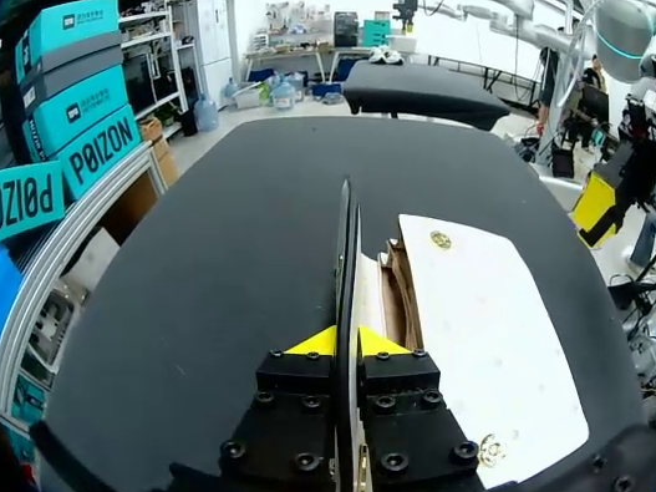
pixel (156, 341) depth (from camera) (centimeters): 21
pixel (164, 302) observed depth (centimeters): 24
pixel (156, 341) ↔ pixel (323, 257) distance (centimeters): 20
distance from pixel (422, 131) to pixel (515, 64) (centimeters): 488
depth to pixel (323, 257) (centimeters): 28
